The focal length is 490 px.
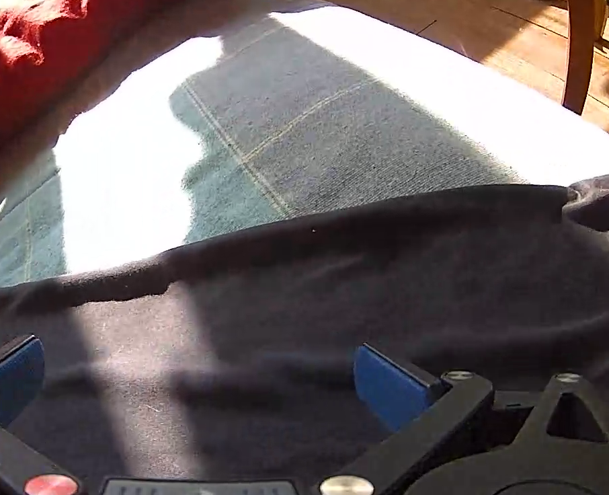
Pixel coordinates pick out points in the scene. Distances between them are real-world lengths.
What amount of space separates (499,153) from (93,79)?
0.484 m

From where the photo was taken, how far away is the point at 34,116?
21.73 inches

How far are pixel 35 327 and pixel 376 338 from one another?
0.742ft

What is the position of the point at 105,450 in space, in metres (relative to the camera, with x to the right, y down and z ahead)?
(-0.092, 0.100, 0.215)

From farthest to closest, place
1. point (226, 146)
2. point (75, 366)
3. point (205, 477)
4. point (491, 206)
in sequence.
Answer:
point (226, 146) → point (75, 366) → point (491, 206) → point (205, 477)

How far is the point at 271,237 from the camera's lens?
251mm

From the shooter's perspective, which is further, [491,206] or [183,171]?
[183,171]

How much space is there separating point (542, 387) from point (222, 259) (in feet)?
0.549

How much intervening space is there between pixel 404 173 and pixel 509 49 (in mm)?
992

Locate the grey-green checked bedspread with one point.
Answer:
(283, 114)

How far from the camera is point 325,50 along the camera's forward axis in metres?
0.372

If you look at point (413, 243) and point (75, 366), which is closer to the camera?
point (413, 243)

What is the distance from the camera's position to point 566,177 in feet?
0.730

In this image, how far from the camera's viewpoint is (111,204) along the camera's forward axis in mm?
351

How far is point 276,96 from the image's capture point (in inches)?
13.60

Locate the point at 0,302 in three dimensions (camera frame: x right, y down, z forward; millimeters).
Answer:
(-226, 44, 326)

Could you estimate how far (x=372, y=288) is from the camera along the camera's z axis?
0.214 meters

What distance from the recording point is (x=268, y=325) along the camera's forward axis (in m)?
0.225
